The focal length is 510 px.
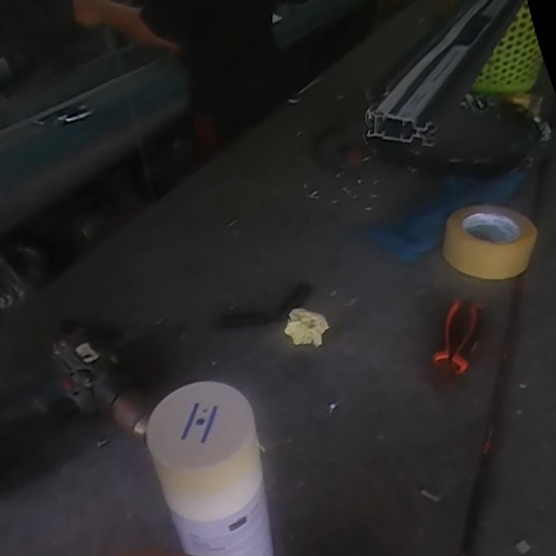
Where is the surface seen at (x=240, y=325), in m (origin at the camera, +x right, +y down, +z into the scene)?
(-0.047, 0.060, 0.641)

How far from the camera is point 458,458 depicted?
48.6 centimetres

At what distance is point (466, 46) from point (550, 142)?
39.1 cm

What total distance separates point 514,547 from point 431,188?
574 mm

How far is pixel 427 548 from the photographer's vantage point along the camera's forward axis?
42.2 cm

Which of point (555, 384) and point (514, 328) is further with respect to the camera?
point (514, 328)

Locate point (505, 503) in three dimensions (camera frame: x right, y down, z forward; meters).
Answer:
(0.201, 0.200, 0.448)

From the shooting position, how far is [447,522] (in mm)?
438

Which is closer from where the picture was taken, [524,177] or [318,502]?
[318,502]

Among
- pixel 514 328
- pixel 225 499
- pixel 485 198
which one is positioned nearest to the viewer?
pixel 225 499

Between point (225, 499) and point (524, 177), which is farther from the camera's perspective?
point (524, 177)

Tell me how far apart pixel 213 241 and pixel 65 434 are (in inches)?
14.95

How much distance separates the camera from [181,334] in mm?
638

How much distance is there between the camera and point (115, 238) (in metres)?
0.821

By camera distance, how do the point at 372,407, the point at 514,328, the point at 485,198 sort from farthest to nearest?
the point at 485,198 → the point at 514,328 → the point at 372,407

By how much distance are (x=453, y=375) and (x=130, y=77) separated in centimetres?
144.3

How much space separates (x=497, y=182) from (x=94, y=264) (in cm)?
65.9

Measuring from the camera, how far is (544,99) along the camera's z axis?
41.53 inches

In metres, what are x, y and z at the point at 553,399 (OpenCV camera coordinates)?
(0.287, 0.127, 0.528)

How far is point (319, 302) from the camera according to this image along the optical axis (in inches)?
26.06

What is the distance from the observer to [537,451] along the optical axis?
0.485 meters

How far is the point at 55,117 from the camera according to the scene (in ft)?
4.905

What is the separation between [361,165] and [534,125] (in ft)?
1.177
